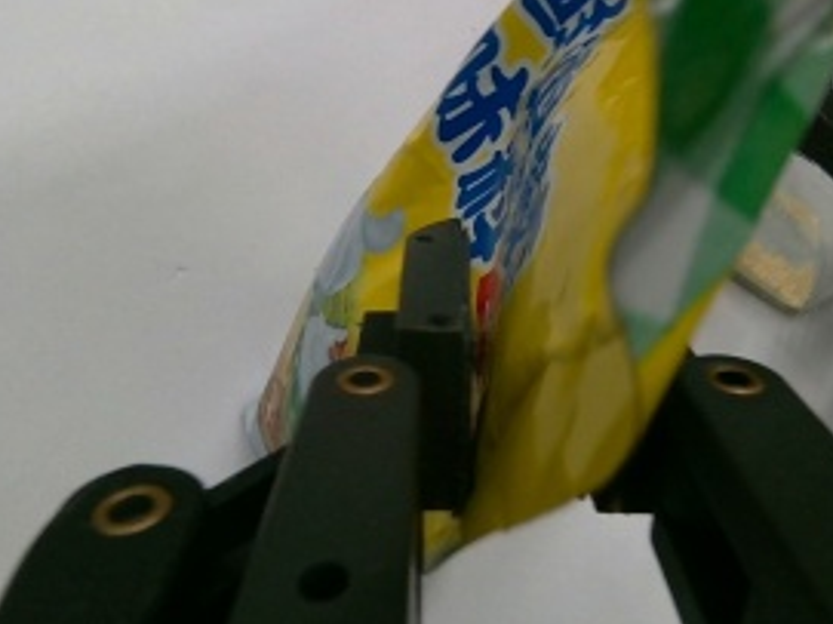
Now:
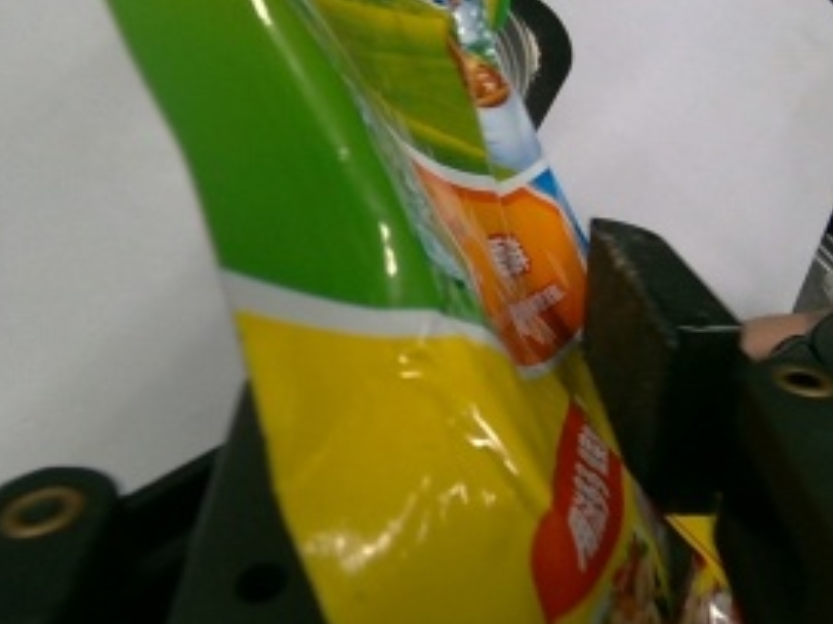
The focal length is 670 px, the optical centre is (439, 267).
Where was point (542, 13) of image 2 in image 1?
out of view
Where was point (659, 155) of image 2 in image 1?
out of view
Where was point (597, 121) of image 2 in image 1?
out of view
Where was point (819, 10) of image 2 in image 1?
out of view
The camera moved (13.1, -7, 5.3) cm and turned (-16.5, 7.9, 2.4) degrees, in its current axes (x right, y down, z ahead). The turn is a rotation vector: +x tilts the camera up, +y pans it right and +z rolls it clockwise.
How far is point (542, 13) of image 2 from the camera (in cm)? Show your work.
In image 1: out of view, so can't triangulate
Depth by eye ≈ 20.2 cm
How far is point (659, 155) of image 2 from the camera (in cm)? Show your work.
In image 1: out of view, so can't triangulate
Depth by eye ≈ 32.3 cm
